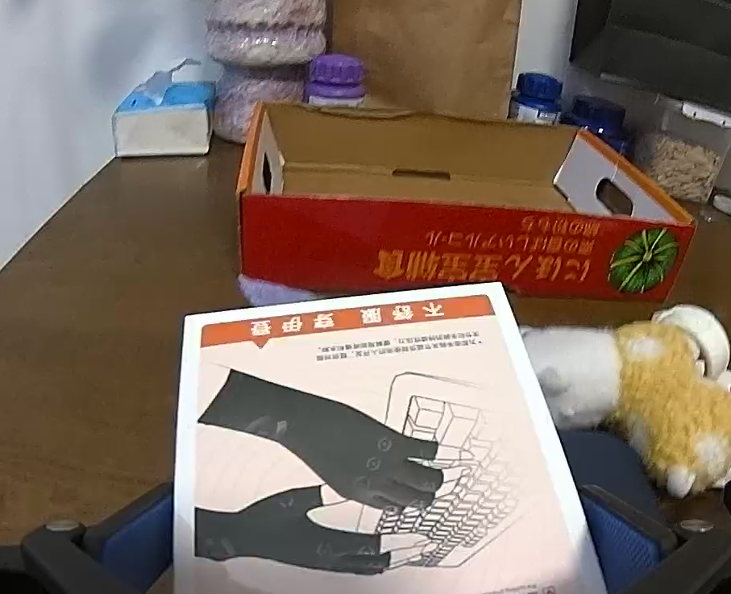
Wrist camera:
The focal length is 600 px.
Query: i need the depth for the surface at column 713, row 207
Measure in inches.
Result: 25.6 in.
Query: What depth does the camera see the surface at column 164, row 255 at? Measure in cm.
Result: 42.6 cm.
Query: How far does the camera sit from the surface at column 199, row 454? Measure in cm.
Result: 13.3 cm.
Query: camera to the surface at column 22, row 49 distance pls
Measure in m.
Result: 0.679 m.
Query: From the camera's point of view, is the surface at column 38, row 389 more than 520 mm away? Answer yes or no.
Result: No.
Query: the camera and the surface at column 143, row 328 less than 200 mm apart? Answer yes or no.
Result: No.
